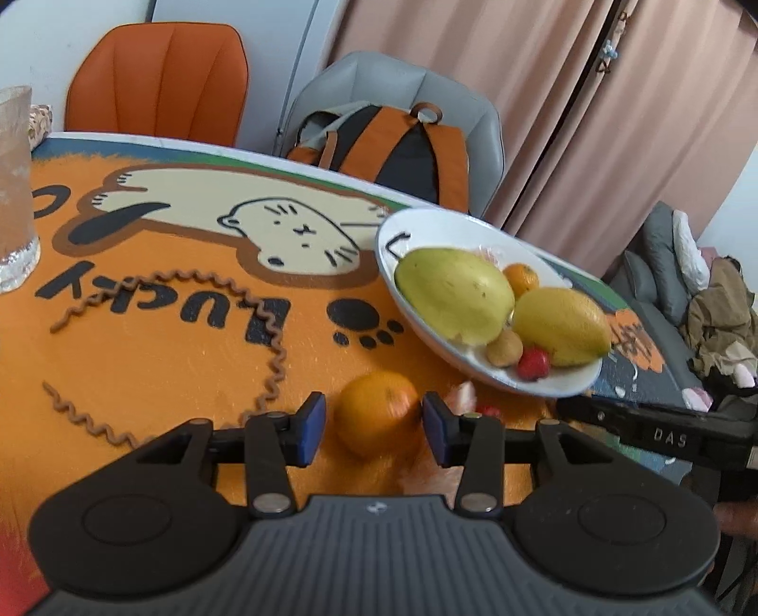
If someone meant to list the yellow fruit at (x=562, y=321) and the orange at (x=377, y=411) from left to right but mistakenly went right to left, which would they name first, the yellow fruit at (x=562, y=321) or the orange at (x=377, y=411)? -> the yellow fruit
Pulled directly away from the camera, would the yellow fruit at (x=562, y=321) lead the way ahead of the orange at (x=377, y=411)? -> yes
Supposing the image were spun a quarter turn four times, would the orange at (x=377, y=411) lie to the left or right of the yellow fruit at (x=562, y=321)? -> left
